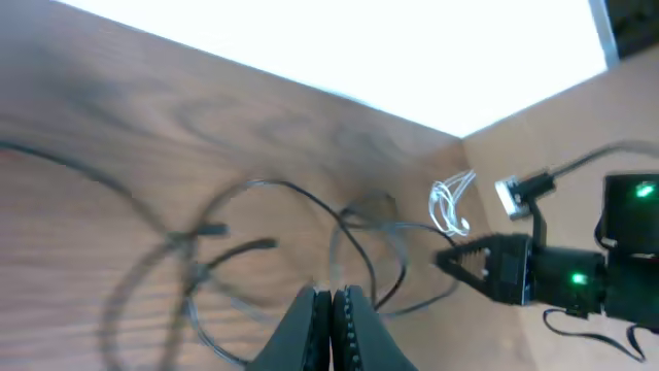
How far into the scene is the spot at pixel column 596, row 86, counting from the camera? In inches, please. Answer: about 29.4 in
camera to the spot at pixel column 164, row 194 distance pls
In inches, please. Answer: about 12.7 in
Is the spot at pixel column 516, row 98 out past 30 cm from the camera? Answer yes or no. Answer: yes
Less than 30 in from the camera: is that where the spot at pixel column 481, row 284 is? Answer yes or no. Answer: yes
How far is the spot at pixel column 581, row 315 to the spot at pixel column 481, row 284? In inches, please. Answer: about 3.3 in
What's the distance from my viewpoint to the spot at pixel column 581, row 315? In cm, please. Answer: about 29.1 cm
